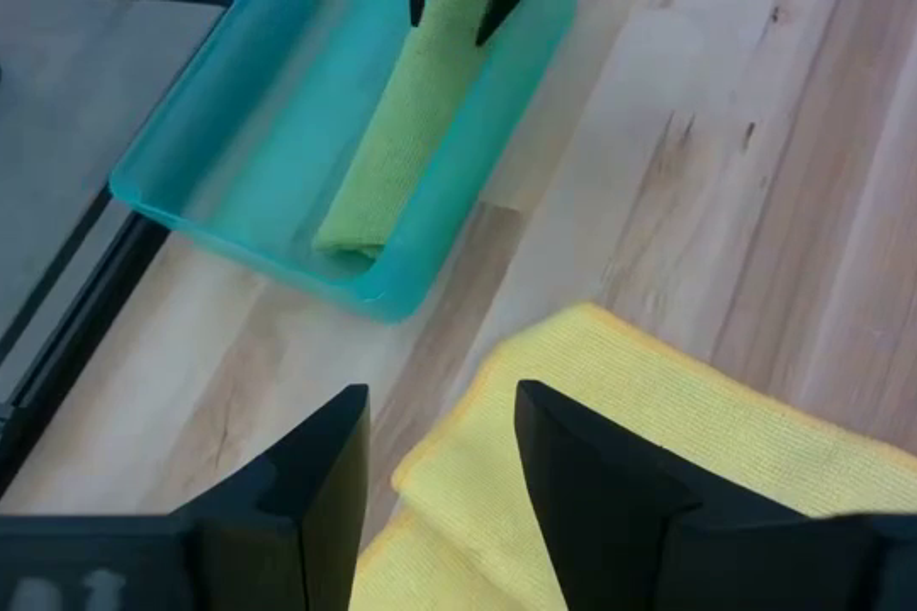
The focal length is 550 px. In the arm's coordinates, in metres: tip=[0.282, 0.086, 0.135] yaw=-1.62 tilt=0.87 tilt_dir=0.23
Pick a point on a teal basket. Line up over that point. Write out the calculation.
Teal basket: pixel (231, 170)
Where the gripper would land: (518, 505)
Gap right in the image ≈ -0.161 m
Gap up in the image ≈ 0.215 m
Image right, in the arm's axes = (cos(yaw), sin(yaw)) = (cos(-1.62), sin(-1.62)) = (-0.049, -0.999)
Image up, in the arm's axes = (-sin(yaw), cos(yaw)) = (0.999, -0.049)
Move = gap right · image right + gap up · image up = -0.161 · (-0.049, -0.999) + 0.215 · (0.999, -0.049) = (0.223, 0.150) m
New position = tip + move = (0.282, 0.086) + (0.223, 0.150) = (0.505, 0.236) m
Distance to move = √(0.223² + 0.150²) = 0.269 m
Lined up already (within 0.02 m)? 0.269 ≥ 0.02, so no
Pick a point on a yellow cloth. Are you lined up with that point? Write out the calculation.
Yellow cloth: pixel (457, 557)
Where the gripper would land: (518, 505)
Gap right in the image ≈ -0.027 m
Gap up in the image ≈ -0.019 m
Image right, in the arm's axes = (cos(yaw), sin(yaw)) = (cos(-1.62), sin(-1.62)) = (-0.049, -0.999)
Image up, in the arm's axes = (-sin(yaw), cos(yaw)) = (0.999, -0.049)
Move = gap right · image right + gap up · image up = -0.027 · (-0.049, -0.999) + (-0.019) · (0.999, -0.049) = (-0.018, 0.028) m
New position = tip + move = (0.282, 0.086) + (-0.018, 0.028) = (0.264, 0.114) m
Distance to move = √((-0.018)² + 0.028²) = 0.033 m
Lined up (within 0.02 m)? 0.033 ≥ 0.02, so no
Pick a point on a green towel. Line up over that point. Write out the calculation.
Green towel: pixel (438, 67)
Where the gripper would land: (518, 505)
Gap right in the image ≈ -0.014 m
Gap up in the image ≈ 0.222 m
Image right, in the arm's axes = (cos(yaw), sin(yaw)) = (cos(-1.62), sin(-1.62)) = (-0.049, -0.999)
Image up, in the arm's axes = (-sin(yaw), cos(yaw)) = (0.999, -0.049)
Move = gap right · image right + gap up · image up = -0.014 · (-0.049, -0.999) + 0.222 · (0.999, -0.049) = (0.222, 0.003) m
New position = tip + move = (0.282, 0.086) + (0.222, 0.003) = (0.504, 0.089) m
Distance to move = √(0.222² + 0.003²) = 0.222 m
Lined up already (within 0.02 m)? 0.222 ≥ 0.02, so no
